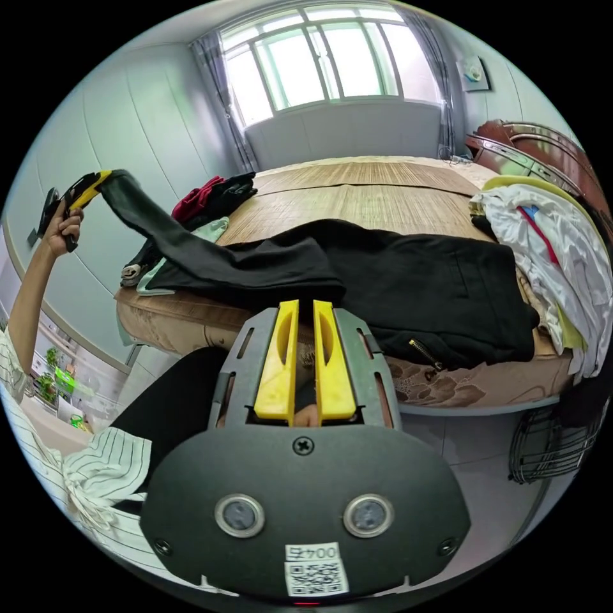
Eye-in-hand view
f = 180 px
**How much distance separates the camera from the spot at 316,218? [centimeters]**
55 centimeters

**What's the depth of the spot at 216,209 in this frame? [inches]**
32 inches

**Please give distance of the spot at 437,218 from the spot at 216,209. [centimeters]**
102 centimeters

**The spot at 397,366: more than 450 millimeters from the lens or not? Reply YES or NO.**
NO

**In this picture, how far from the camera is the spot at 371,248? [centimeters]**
36 centimeters

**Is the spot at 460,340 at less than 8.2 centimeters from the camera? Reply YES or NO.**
NO

